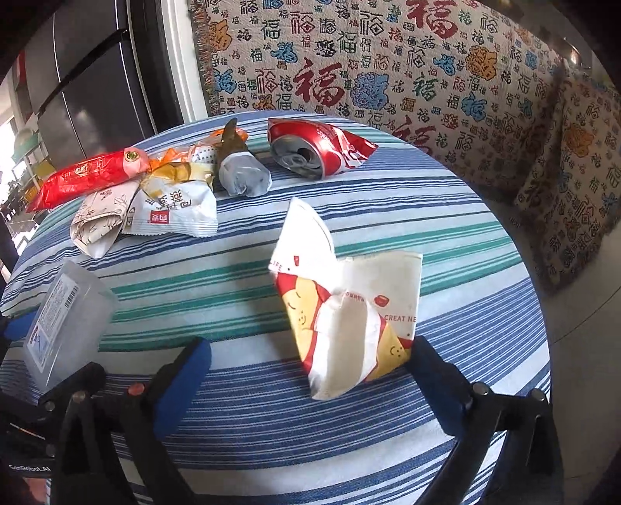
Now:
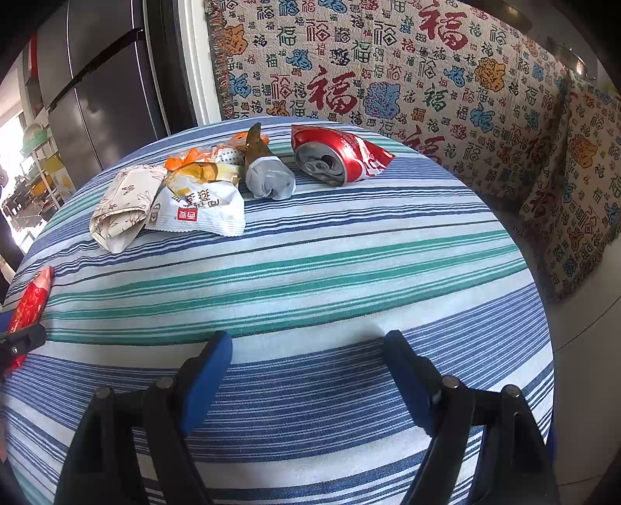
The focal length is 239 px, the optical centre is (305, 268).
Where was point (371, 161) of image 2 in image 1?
[351, 153]
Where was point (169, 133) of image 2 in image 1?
[156, 132]
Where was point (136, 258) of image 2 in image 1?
[115, 263]
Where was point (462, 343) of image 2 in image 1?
[450, 346]
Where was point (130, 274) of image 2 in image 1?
[110, 279]
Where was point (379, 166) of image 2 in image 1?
[360, 157]
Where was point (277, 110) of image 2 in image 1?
[263, 104]
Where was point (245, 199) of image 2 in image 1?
[219, 198]
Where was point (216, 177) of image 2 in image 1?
[189, 177]
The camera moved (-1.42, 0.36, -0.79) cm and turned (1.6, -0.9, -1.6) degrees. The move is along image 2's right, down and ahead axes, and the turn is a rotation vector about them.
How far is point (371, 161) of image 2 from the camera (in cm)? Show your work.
Match in image 1: (351, 153)
Lens distortion: too large to triangulate
Estimated depth ~ 18.5 cm
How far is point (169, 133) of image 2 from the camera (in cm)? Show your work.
Match in image 1: (156, 132)
Lens distortion: too large to triangulate
Estimated depth ~ 52.1 cm
